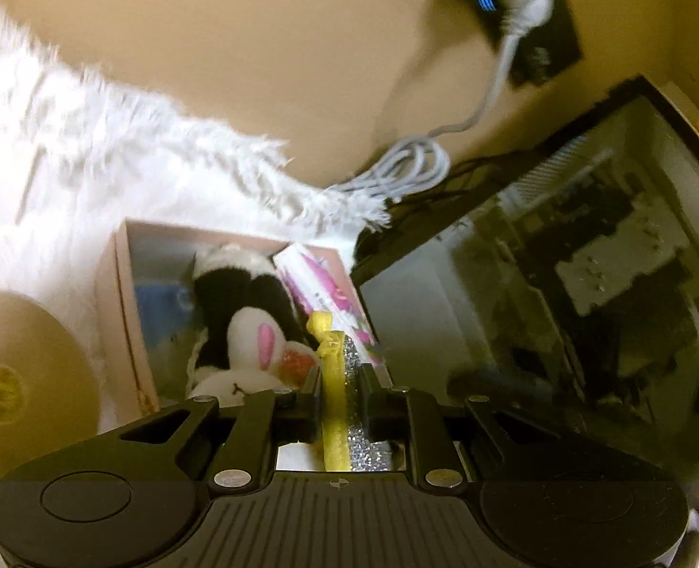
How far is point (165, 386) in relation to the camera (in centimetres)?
20.6

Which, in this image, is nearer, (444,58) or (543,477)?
(543,477)

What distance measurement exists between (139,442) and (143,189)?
0.22 metres

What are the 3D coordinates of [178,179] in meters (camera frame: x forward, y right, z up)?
(0.245, -0.129, 0.079)

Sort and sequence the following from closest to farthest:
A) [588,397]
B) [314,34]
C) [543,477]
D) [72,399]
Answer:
[543,477] < [72,399] < [314,34] < [588,397]

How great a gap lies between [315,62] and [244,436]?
0.26 m

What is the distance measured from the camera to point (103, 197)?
20.6 centimetres

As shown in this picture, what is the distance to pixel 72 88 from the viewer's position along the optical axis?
0.14 metres

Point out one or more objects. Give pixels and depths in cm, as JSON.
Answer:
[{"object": "rug", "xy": [73, 163], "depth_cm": 16.5}]

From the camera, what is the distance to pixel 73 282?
18.7 cm

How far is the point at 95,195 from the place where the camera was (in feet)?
0.65

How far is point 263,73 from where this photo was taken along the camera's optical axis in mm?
227

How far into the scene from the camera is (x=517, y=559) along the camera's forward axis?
0.122ft

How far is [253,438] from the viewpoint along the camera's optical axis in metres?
0.07

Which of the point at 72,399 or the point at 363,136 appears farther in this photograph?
the point at 363,136

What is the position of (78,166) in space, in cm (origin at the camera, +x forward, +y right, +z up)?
(17.0, -16.9, 7.4)

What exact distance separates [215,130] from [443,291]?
25.1cm

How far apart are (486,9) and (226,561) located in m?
0.34
